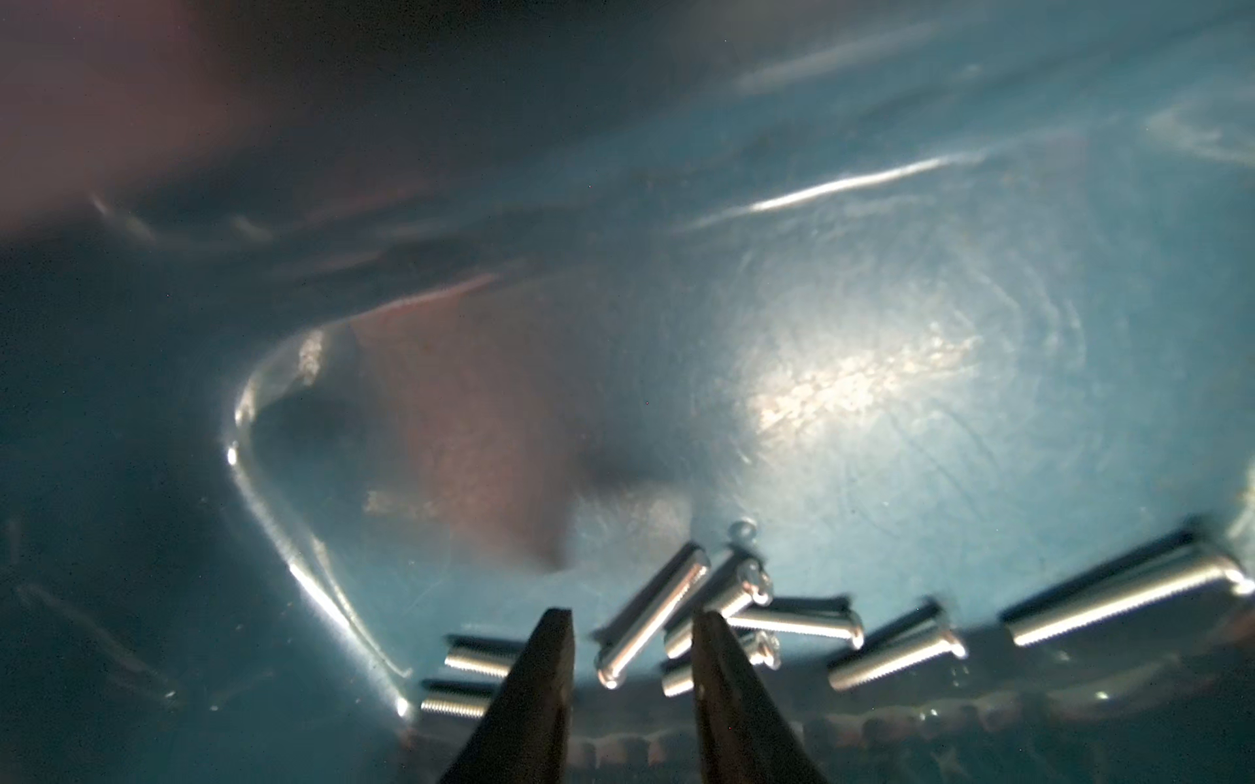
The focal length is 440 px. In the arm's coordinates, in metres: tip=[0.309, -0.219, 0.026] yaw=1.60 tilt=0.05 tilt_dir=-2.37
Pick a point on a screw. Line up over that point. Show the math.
Screw: at (616, 654)
Where the gripper would land: (630, 580)
Gap right in the image ≈ -0.004 m
Gap up in the image ≈ -0.026 m
Image right, in the arm's axes = (cos(yaw), sin(yaw)) = (cos(1.60), sin(1.60)) = (-0.029, 1.000)
Image up, in the arm's axes = (-sin(yaw), cos(yaw)) = (-1.000, -0.029)
Move = gap right × image right + gap up × image up = -0.004 × (-0.029, 1.000) + (-0.026) × (-1.000, -0.029) = (0.026, -0.003) m
Target = tip + move = (0.309, -0.219) + (0.026, -0.003) = (0.335, -0.222) m
Distance to move = √(0.026² + (-0.003)²) = 0.026 m
Lined up before moving (within 0.02 m)? 0.026 ≥ 0.02, so no
